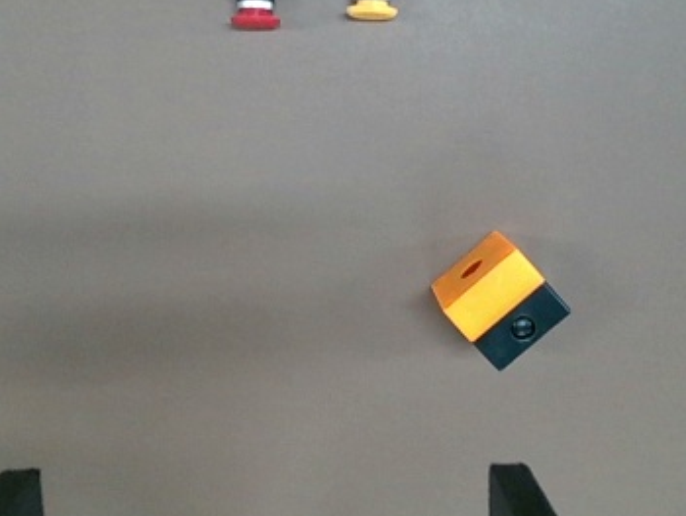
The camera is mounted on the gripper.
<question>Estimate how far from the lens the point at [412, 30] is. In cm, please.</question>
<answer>59.2 centimetres or so.</answer>
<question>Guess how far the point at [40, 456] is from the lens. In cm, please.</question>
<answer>Depth: 67.2 centimetres.</answer>
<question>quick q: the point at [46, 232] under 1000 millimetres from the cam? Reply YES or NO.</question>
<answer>YES.</answer>
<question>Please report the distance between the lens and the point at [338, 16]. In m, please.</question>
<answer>0.589 metres.</answer>
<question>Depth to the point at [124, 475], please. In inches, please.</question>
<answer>About 26.7 inches from the camera.</answer>
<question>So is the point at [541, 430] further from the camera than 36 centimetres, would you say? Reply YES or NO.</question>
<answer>YES.</answer>
